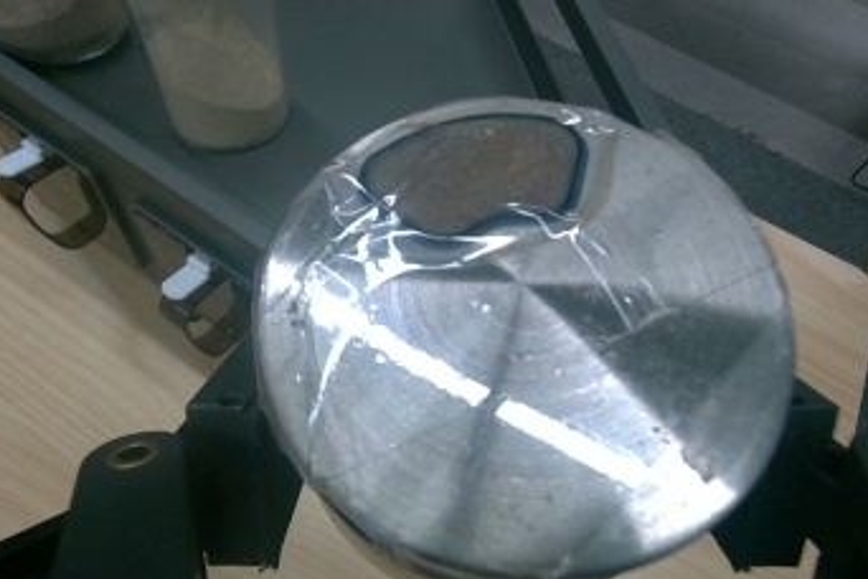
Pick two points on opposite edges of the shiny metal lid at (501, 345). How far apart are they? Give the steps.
Physical span ≈ 6.4 cm
Edges: (255, 345), (793, 345)
Span in pixels = 793 − 255 = 538 px
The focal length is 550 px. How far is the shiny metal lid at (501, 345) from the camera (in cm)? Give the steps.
Distance = focal length × physical span ÷ span in pixels = 550 × 6.4 ÷ 538 = 6.5 cm
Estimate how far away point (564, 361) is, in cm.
6.4
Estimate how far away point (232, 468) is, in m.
0.074
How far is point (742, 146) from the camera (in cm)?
140.1
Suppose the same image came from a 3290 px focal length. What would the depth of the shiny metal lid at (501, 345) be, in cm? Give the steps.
Distance = focal length × physical span ÷ span in pixels = 3290 × 6.4 ÷ 538 = 39.1 cm
